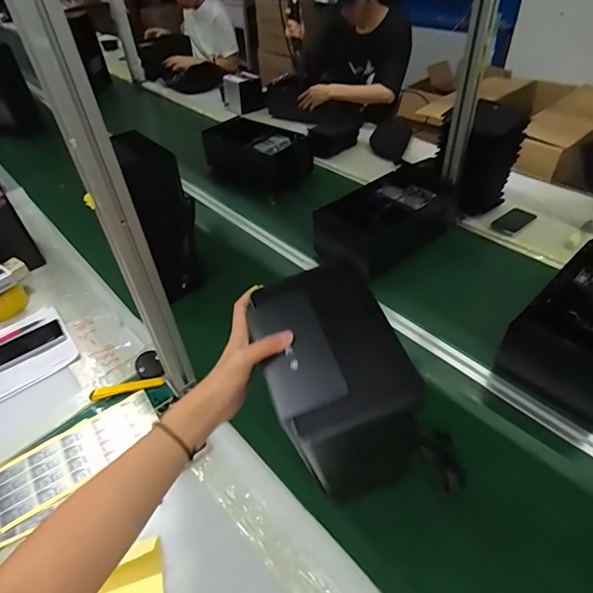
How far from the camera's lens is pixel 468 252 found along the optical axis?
1071 mm

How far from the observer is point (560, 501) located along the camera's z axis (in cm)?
79.5

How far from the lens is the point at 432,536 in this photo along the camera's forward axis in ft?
2.870

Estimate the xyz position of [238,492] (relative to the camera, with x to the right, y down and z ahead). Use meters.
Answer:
(-0.093, 0.316, 0.682)

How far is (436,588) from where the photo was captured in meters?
0.820

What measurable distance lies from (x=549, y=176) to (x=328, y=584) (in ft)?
4.373

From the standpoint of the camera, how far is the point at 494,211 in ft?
4.038

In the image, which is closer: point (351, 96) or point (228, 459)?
point (228, 459)

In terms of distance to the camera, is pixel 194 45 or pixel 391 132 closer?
pixel 391 132

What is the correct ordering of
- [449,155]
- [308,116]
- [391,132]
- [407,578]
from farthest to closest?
1. [308,116]
2. [391,132]
3. [449,155]
4. [407,578]

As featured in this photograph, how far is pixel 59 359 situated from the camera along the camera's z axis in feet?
2.956

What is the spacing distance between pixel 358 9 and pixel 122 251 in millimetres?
1523

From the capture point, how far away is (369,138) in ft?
5.433

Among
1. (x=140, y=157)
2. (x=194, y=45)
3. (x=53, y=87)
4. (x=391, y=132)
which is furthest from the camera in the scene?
(x=194, y=45)

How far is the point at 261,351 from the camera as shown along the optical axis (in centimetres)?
43.6

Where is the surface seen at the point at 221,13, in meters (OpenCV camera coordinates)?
(-0.428, -1.608, 2.408)

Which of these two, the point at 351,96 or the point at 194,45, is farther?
the point at 194,45

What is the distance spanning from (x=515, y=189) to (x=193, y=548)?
125.2cm

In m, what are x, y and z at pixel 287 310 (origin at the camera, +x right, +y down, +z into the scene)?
(-0.010, 0.015, 0.471)

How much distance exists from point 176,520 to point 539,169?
4.601 feet

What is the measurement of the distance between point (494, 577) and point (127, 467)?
0.754m

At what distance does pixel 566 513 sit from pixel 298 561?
524 mm

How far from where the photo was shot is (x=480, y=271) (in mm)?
1027
